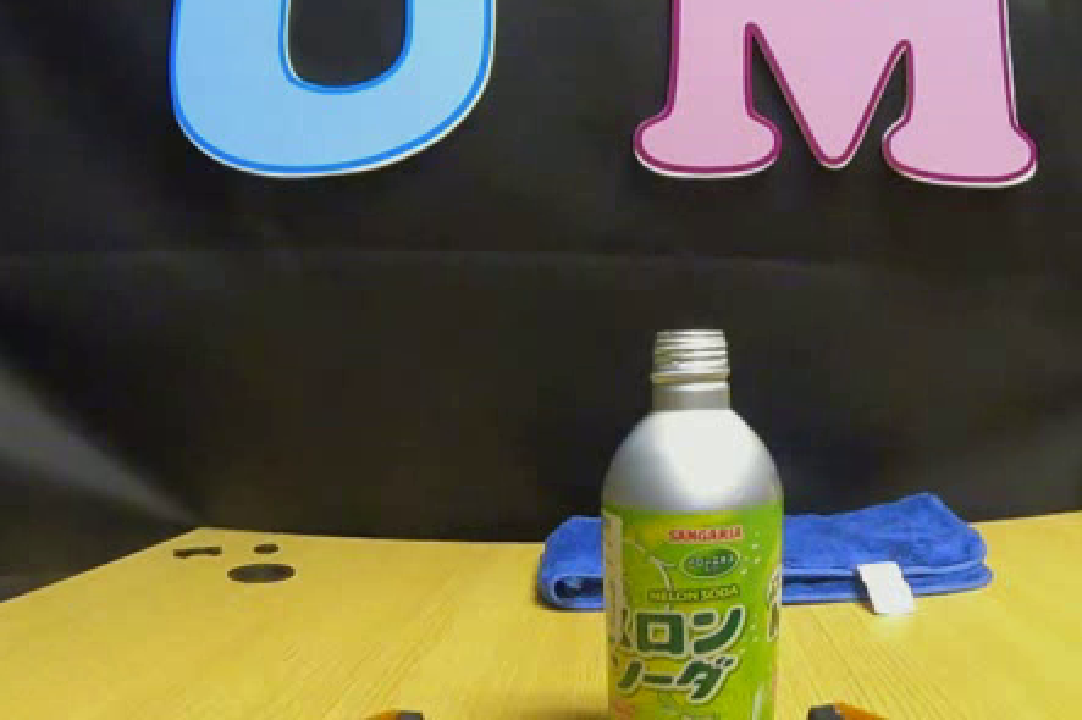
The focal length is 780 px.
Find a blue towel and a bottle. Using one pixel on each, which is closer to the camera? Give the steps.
Blue towel: pixel (914, 535), depth: about 55.8 cm
Bottle: pixel (697, 565), depth: about 23.8 cm
Depths: 23.8 < 55.8
Closer to the camera: bottle
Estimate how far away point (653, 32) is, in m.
0.563
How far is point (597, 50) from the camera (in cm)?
56.5
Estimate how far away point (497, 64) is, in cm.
56.3
